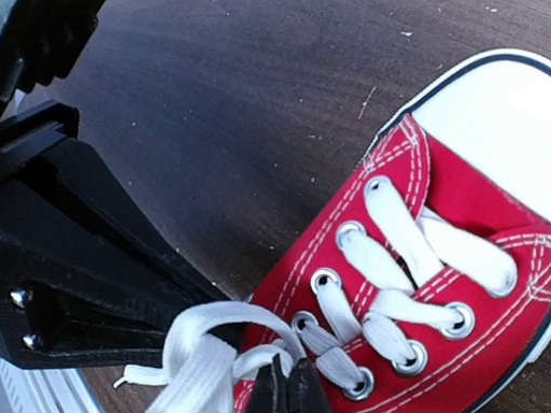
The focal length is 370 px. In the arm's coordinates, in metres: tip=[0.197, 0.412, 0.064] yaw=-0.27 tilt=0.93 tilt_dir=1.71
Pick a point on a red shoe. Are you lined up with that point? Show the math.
Red shoe: at (438, 273)
Where the gripper would land if lowered straight down: (349, 357)
Gap right in the image ≈ 0.042 m
Gap up in the image ≈ 0.025 m
Image right, in the arm's axes = (cos(yaw), sin(yaw)) = (cos(-0.27), sin(-0.27)) = (0.964, -0.267)
Image up, in the arm's axes = (-sin(yaw), cos(yaw)) = (0.267, 0.964)
Move = gap right * image right + gap up * image up = 0.042 * (0.964, -0.267) + 0.025 * (0.267, 0.964) = (0.047, 0.013) m
Goal = tip + move = (0.197, 0.412) + (0.047, 0.013) = (0.244, 0.425) m
Distance to move = sqrt(0.047^2 + 0.013^2) = 0.049 m
Lined up (within 0.02 m)? 0.049 >= 0.02, so no
